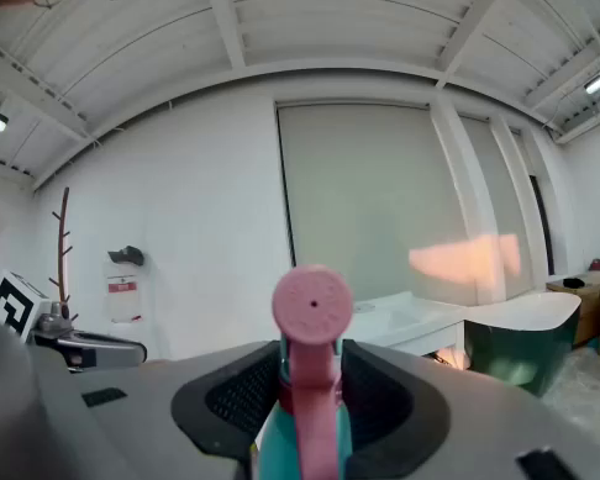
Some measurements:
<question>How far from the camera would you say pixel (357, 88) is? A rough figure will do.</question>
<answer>1.5 metres</answer>
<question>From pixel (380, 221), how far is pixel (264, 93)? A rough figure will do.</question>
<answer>1.5 metres</answer>
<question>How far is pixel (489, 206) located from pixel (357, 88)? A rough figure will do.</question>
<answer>1.6 metres</answer>
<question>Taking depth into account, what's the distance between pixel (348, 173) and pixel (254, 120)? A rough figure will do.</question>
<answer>0.9 metres</answer>
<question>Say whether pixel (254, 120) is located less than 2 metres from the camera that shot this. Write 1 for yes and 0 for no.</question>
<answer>1</answer>
